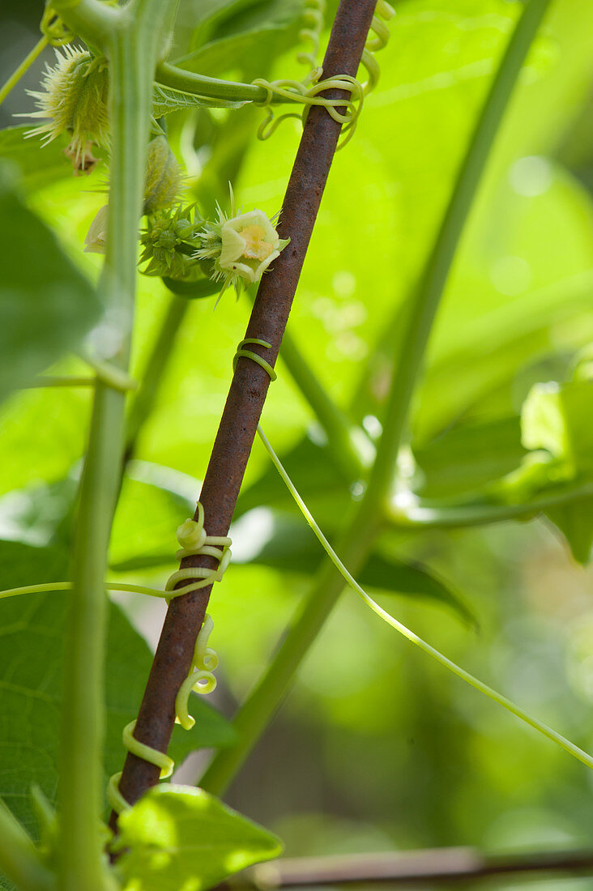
Using depth, how far is the tendril coil spiral at (201,649) from the blurred green leaf at (372,575)?

4.5 inches

What's the depth of the tendril coil spiral at (201,649) in this frame?

8.6 inches

The spiny flower bud at (74,104) and the blurred green leaf at (372,575): which of them is farther from the lens?

the blurred green leaf

What gripper opening do I need for the spiny flower bud at (74,104)?

0.6 inches

